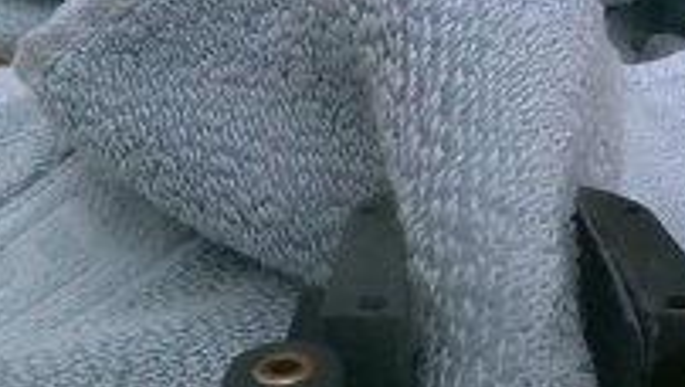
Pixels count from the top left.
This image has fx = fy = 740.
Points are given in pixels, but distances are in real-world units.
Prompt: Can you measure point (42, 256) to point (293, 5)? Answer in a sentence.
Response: Measured in 3D, the distance from point (42, 256) to point (293, 5) is 8.8 cm.

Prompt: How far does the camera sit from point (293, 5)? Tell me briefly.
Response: Point (293, 5) sits 12.2 cm from the camera.

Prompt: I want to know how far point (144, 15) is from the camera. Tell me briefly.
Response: Looking through the camera, point (144, 15) is about 14.0 cm away.

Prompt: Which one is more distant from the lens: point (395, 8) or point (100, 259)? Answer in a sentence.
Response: Of the pair point (395, 8) and point (100, 259), the one farther out is point (100, 259).

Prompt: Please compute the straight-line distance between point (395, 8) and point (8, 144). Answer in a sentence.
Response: A string stretched from point (395, 8) to point (8, 144) would measure 12.6 cm.

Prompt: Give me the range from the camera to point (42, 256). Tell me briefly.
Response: Looking through the camera, point (42, 256) is about 17.1 cm away.

